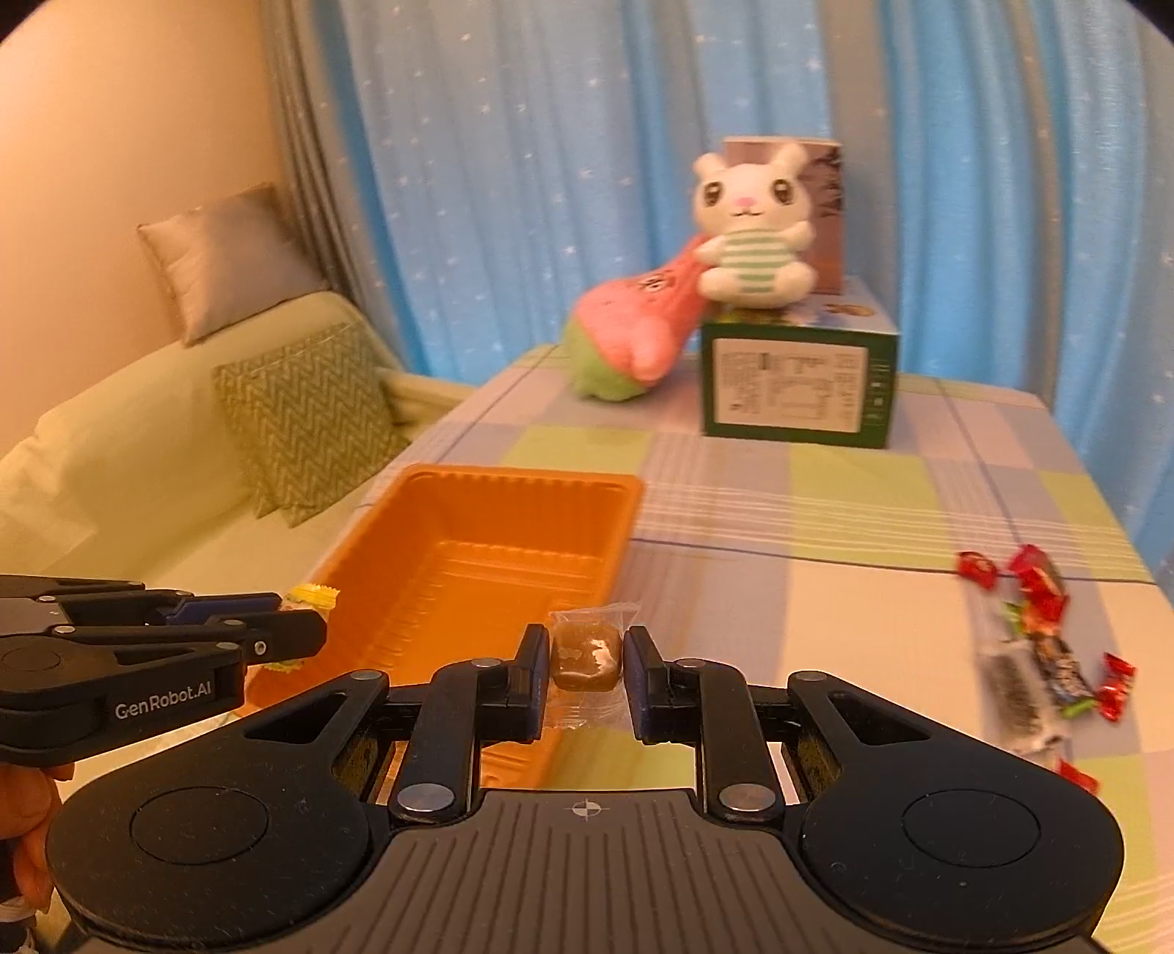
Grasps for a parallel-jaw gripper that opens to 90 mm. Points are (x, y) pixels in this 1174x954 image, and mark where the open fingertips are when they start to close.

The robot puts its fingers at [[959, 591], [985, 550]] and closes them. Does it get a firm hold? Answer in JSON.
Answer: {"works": true}

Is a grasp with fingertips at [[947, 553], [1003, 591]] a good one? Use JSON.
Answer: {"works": false, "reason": "blocked"}

